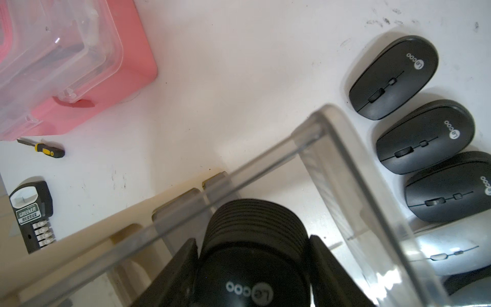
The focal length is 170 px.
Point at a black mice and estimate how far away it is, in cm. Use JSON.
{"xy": [401, 69], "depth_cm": 18.7}
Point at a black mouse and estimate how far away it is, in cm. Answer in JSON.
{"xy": [447, 193], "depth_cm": 19.0}
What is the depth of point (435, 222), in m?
0.21
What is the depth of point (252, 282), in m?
0.07
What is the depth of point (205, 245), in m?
0.08
